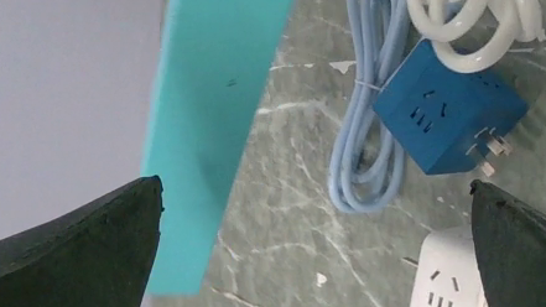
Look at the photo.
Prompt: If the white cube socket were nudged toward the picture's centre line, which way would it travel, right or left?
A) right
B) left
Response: B) left

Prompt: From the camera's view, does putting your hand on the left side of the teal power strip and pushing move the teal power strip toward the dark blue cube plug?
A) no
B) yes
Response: B) yes

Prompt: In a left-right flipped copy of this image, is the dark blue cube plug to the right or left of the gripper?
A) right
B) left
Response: B) left

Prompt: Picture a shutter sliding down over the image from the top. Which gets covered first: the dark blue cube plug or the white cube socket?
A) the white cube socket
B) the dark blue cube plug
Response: B) the dark blue cube plug

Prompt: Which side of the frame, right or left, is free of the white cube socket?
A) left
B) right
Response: A) left

